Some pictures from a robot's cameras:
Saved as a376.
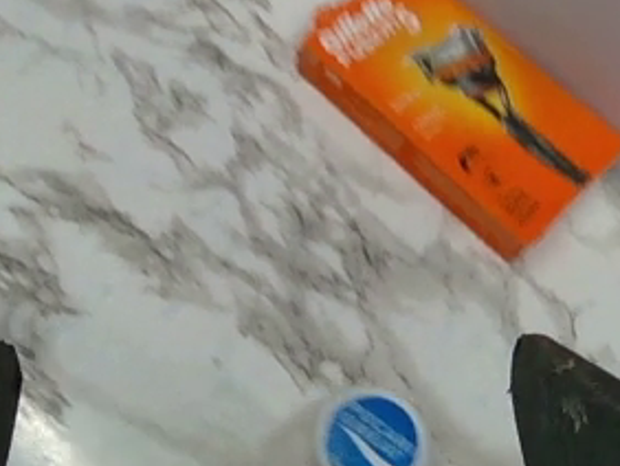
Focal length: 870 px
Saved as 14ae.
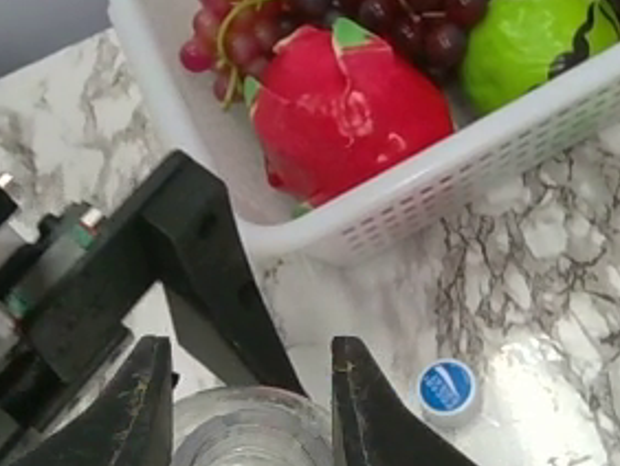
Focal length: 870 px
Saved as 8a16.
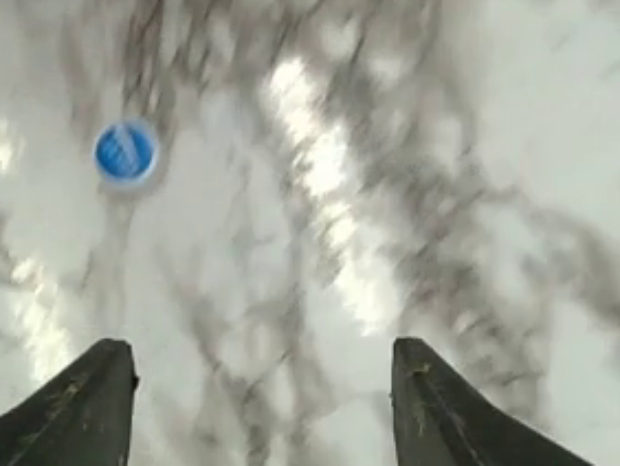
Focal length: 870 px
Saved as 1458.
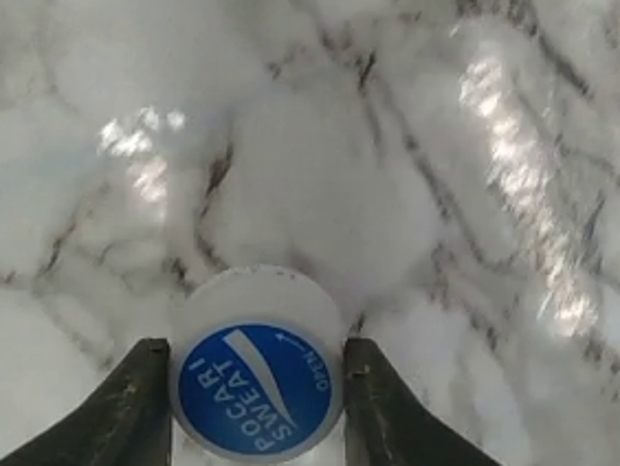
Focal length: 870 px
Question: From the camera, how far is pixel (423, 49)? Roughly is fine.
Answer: Depth: 14 cm.

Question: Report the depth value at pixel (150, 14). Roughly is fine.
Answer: Pixel (150, 14) sits about 14 cm away.

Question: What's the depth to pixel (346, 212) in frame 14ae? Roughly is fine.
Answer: Close to 37 cm.

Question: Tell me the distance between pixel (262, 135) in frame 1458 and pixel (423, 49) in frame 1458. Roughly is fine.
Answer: Looks like 3 cm.

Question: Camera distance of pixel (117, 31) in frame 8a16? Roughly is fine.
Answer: Depth: 38 cm.

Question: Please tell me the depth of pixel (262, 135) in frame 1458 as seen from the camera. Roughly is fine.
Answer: Somewhere near 15 cm.

